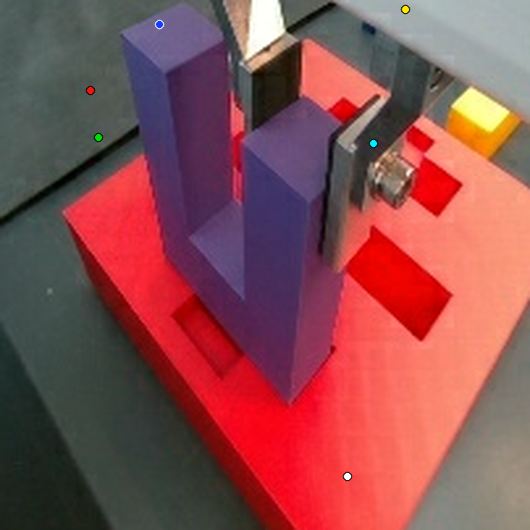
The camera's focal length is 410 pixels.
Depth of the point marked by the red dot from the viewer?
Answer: ~35.7 centimetres.
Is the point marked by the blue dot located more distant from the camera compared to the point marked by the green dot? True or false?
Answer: False.
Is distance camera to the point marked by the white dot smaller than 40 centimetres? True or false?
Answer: True.
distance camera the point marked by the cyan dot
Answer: ~11.1 centimetres.
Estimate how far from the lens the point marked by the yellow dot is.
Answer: ~6.4 centimetres.
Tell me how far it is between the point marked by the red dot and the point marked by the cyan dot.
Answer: ~31.5 centimetres.
